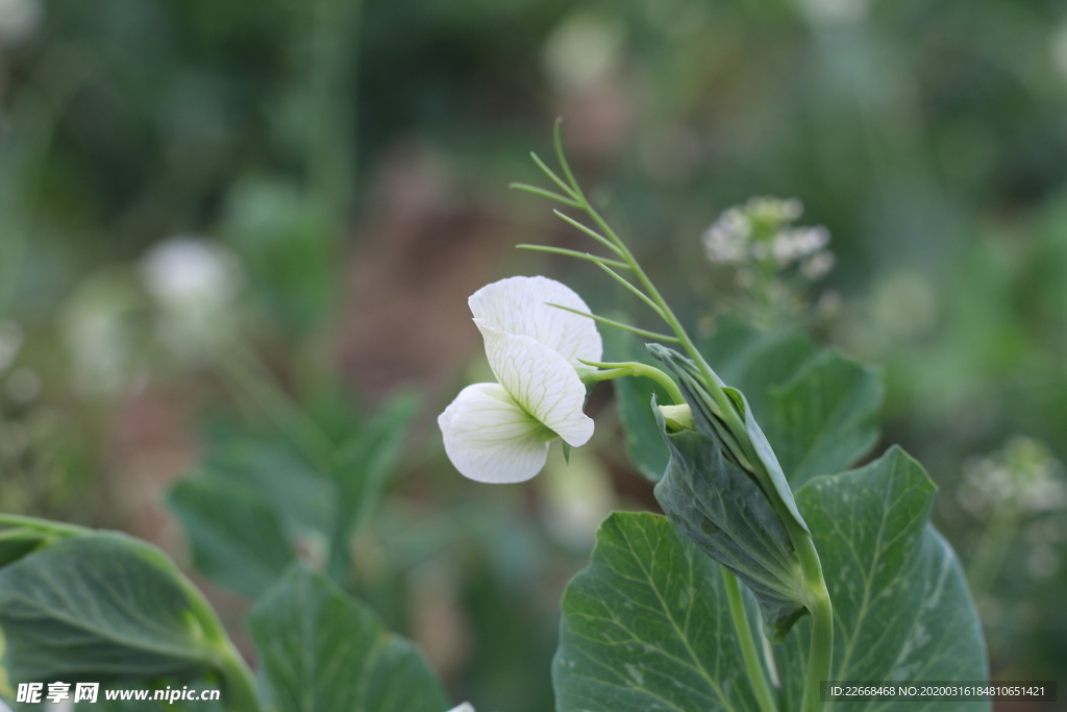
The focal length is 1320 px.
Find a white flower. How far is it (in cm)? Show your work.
Position in the image: (523, 382)
Edge pixels: (491, 482), (552, 280)
Size in pixels = √((552 − 491)² + (482 − 280)²) = 211 px
True size ≈ 3.0 cm
Distance from the camera = focal length × true size / size in pixels = 1320 × 3.0 / 211 = 18.8 cm
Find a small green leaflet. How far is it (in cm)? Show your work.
Position in the image: (775, 395)
Edge pixels: (616, 387), (878, 408)
Size in pixels = √((878 − 616)² + (408 − 387)²) = 263 px
True size ≈ 4.8 cm
Distance from the camera = focal length × true size / size in pixels = 1320 × 4.8 / 263 = 24.1 cm
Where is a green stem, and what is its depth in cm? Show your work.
Position in the image: (637, 371)
Edge pixels: (582, 361), (680, 391)
Size in pixels = √((680 − 582)² + (391 − 361)²) = 102 px
True size ≈ 1.4 cm
Distance from the camera = focal length × true size / size in pixels = 1320 × 1.4 / 102 = 18.1 cm
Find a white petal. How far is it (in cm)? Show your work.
Position in the image: (538, 316)
Edge pixels: (479, 290), (602, 342)
Size in pixels = √((602 − 479)² + (342 − 290)²) = 134 px
True size ≈ 1.9 cm
Distance from the camera = focal length × true size / size in pixels = 1320 × 1.9 / 134 = 18.7 cm
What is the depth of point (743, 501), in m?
0.17
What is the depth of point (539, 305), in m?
0.19
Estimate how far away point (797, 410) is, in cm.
23.8
